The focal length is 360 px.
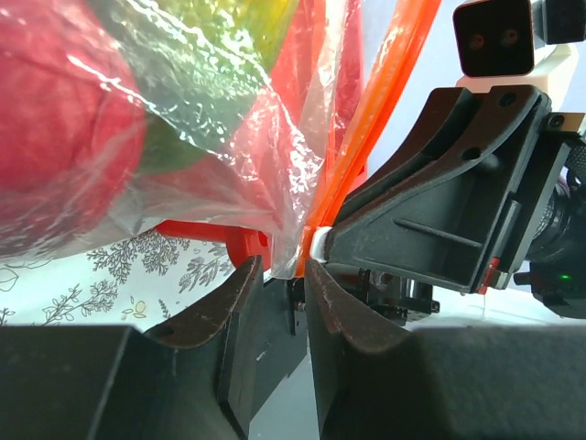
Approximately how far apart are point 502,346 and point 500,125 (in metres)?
0.159

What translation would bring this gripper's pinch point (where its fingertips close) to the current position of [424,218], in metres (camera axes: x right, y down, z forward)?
(0.065, -0.020, 0.016)

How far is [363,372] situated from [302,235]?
0.095 metres

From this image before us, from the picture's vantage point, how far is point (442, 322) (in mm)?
424

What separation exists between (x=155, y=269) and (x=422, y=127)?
17.8 centimetres

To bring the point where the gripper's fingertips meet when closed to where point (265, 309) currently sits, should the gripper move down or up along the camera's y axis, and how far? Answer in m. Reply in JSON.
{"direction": "down", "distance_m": 0.069}

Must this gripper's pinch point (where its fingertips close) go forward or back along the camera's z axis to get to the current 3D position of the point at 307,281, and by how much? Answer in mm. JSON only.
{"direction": "back", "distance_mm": 31}

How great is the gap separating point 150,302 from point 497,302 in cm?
39.1

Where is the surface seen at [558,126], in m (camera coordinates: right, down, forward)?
(0.127, -0.045, 0.165)

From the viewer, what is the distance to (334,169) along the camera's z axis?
134 mm

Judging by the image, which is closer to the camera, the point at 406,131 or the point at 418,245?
the point at 418,245

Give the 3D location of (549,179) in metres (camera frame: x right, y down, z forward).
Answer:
(0.125, -0.021, 0.168)

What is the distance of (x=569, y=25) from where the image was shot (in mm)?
174

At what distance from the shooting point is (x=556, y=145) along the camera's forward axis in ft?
0.546

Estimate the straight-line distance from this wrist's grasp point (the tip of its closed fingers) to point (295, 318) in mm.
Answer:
297

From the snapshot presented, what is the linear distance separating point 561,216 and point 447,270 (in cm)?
9.1

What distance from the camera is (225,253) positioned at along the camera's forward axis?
0.298 metres

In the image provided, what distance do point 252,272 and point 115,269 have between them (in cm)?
11.4

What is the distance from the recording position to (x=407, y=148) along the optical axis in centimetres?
18.6

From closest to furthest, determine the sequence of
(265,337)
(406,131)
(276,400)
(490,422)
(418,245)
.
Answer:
(490,422) < (418,245) < (265,337) < (276,400) < (406,131)

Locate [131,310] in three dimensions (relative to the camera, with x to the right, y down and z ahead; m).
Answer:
(-0.090, 0.051, 0.209)

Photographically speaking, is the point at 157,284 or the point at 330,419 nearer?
the point at 330,419

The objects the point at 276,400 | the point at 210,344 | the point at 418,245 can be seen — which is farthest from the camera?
the point at 276,400

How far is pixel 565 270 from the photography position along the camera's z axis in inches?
9.82

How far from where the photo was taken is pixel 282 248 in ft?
0.444

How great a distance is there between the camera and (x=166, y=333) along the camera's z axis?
0.236 feet

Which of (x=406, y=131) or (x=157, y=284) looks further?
(x=406, y=131)
